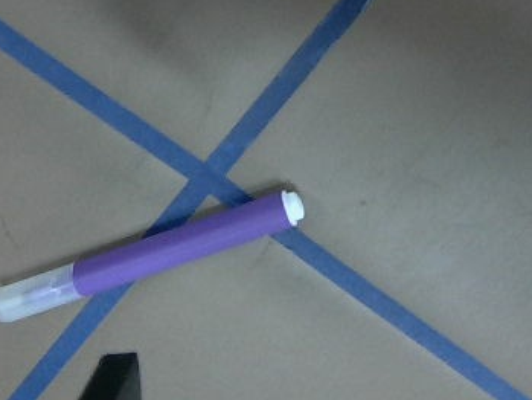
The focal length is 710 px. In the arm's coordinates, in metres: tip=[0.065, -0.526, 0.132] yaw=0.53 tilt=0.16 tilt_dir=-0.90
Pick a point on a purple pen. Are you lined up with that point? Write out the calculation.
Purple pen: at (273, 214)
Going straight down, the gripper lands at: (319, 168)
Gap right in the image ≈ -0.019 m
Gap up in the image ≈ -0.015 m
Image right, in the arm's axes = (cos(yaw), sin(yaw)) = (cos(0.53), sin(0.53)) = (0.863, 0.506)
Image up, in the arm's axes = (-sin(yaw), cos(yaw)) = (-0.506, 0.863)
Move = gap right × image right + gap up × image up = -0.019 × (0.863, 0.506) + (-0.015) × (-0.506, 0.863) = (-0.009, -0.023) m
New position = tip + move = (0.065, -0.526) + (-0.009, -0.023) = (0.056, -0.549) m
Length of the move = √((-0.009)² + (-0.023)²) = 0.025 m
Lined up (within 0.02 m)? 0.025 ≥ 0.02, so no
